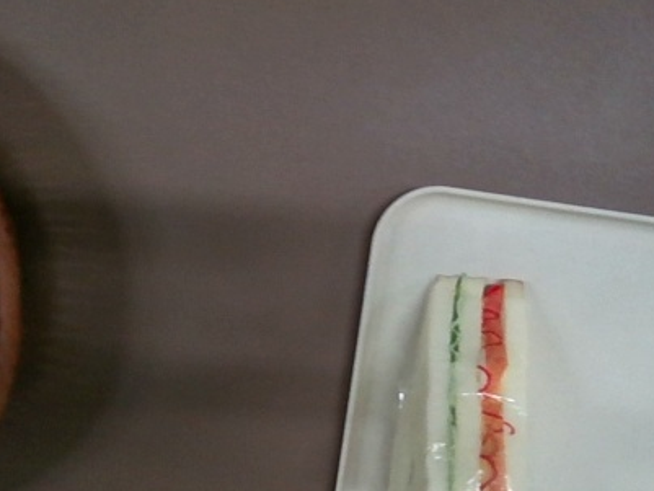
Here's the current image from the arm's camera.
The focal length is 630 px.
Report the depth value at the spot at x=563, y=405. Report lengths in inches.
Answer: 13.7
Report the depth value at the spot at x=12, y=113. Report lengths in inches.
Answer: 14.0
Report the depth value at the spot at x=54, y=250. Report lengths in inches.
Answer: 14.3
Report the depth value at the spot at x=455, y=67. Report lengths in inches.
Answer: 13.1
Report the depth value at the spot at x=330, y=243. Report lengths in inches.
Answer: 13.8
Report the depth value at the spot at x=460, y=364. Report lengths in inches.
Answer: 12.4
